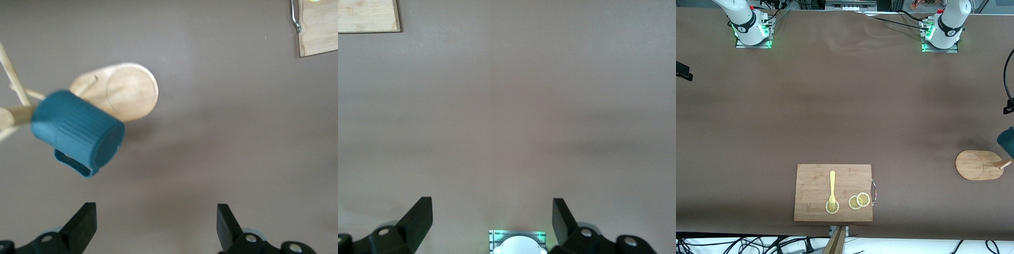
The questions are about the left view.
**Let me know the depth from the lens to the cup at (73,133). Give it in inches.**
About 9.9 inches

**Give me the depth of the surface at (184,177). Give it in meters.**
About 0.568 meters

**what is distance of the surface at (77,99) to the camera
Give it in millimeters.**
About 279 millimeters

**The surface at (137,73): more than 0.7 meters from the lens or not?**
No

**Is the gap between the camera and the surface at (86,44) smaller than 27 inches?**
Yes

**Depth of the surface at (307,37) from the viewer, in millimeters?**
About 505 millimeters

